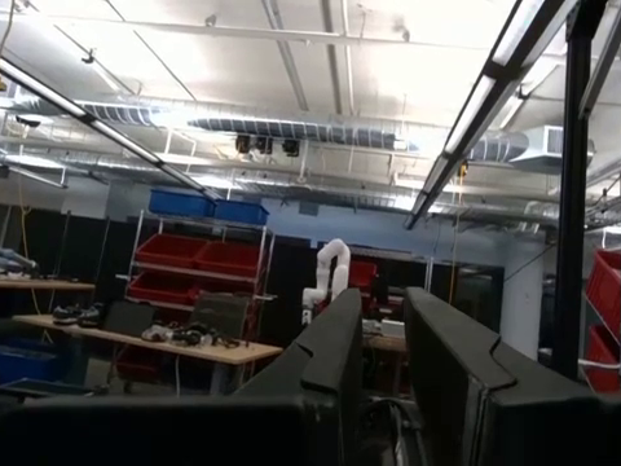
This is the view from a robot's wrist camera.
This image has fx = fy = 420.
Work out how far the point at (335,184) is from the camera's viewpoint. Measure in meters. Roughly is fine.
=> 4.9
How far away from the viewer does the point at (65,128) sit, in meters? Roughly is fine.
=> 4.9
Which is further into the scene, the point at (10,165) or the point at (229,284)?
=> point at (10,165)
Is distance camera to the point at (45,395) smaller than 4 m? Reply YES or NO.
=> YES
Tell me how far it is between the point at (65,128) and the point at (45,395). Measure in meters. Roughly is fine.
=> 3.7
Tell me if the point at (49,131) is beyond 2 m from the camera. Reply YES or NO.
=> YES
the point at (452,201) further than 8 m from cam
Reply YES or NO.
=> NO
